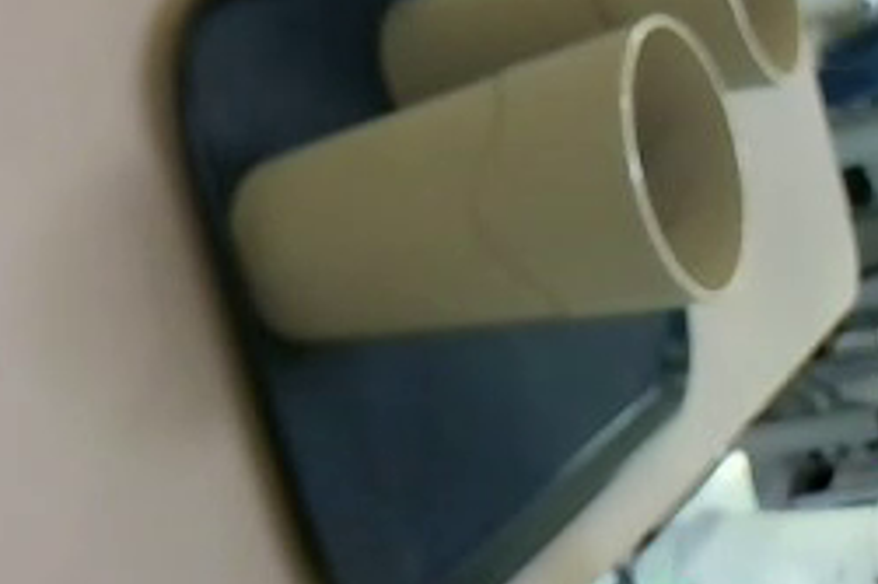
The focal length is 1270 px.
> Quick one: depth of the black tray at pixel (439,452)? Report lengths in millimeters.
~506mm
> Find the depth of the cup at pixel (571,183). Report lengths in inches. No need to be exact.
~14in
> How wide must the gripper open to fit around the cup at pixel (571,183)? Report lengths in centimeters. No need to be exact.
~7cm
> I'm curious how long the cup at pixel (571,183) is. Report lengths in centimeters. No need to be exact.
~17cm
